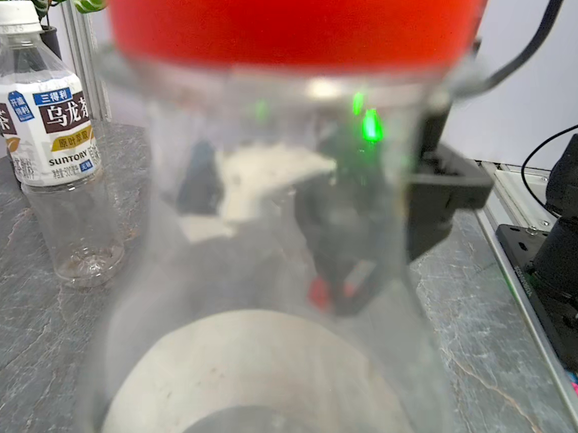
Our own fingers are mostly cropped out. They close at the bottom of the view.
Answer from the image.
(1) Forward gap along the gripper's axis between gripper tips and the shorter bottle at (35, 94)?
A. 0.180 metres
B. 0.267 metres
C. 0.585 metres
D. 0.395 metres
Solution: A
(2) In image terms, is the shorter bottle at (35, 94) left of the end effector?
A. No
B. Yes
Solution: B
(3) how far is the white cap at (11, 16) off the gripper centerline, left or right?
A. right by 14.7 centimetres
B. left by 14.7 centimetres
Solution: B
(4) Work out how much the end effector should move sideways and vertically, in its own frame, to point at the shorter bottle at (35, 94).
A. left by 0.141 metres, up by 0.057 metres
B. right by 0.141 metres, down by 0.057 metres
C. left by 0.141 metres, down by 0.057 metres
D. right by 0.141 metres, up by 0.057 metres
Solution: A
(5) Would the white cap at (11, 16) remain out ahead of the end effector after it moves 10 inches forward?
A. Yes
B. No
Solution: B
